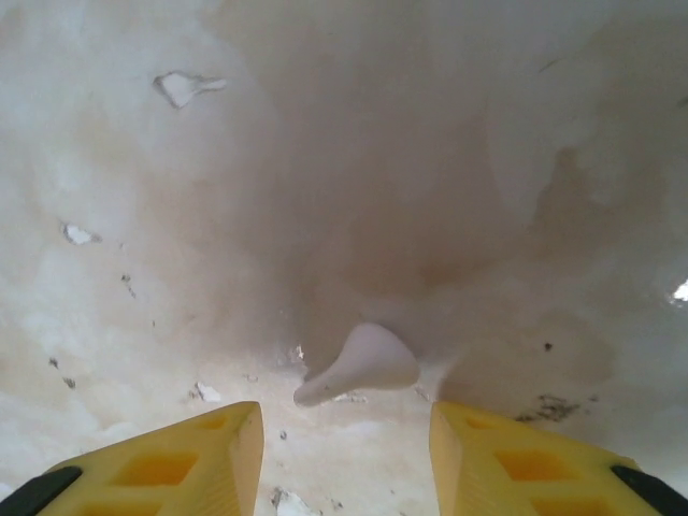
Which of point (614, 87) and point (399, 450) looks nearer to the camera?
point (614, 87)

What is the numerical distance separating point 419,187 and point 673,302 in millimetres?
48

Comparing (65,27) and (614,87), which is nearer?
(614,87)

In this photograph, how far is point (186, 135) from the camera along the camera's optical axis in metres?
0.09

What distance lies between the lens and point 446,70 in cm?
7.0

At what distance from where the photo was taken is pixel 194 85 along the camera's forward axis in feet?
0.28

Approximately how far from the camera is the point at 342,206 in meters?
0.09

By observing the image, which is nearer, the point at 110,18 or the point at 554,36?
the point at 554,36

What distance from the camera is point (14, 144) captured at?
0.11 m

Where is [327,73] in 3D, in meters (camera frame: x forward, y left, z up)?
(0.076, 0.003, 0.034)

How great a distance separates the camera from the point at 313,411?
10.7cm

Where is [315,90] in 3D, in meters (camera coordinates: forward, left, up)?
(0.078, 0.005, 0.032)

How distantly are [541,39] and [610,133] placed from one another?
0.02 m

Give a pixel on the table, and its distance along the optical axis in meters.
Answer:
(484, 161), 0.073 meters

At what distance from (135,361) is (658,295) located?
12.7 centimetres

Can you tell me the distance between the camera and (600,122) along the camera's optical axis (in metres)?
0.07

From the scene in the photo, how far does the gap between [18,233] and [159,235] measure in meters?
0.05

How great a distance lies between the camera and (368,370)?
90 mm
